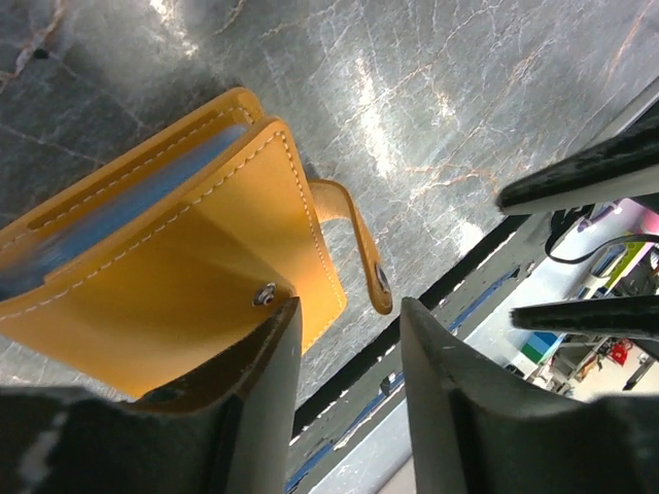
Guess how far point (372, 334) is from the lens. Measure in centimetres. A rough figure will do. Number only.
26
Please tell me whether point (361, 98) or the wallet at (170, 258) is farther from the camera.
point (361, 98)
Depth order question: does point (523, 125) come after point (110, 244) going away from the camera? (Y/N)
Y
Give me the depth of point (381, 165). Measure in centimetres. A rough figure will do. Number only.
17
